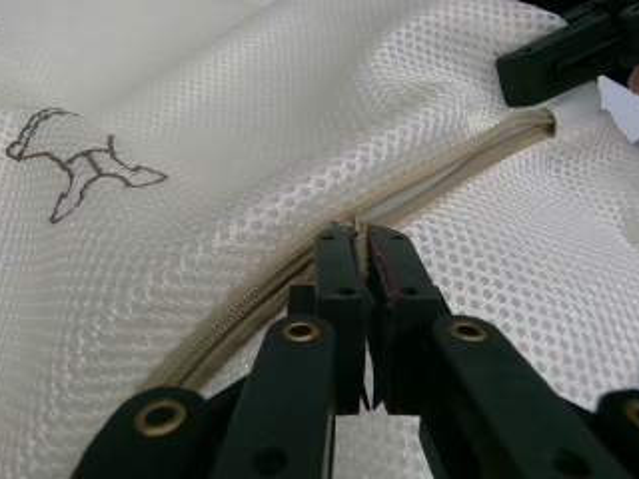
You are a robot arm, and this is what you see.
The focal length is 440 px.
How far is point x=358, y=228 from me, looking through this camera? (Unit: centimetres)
13.5
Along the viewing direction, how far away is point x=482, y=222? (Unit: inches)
6.3
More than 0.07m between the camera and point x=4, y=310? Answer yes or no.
Yes
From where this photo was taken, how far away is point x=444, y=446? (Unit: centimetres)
6.9
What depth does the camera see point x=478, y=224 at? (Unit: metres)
0.160
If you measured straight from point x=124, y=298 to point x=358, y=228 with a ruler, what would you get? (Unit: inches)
3.0
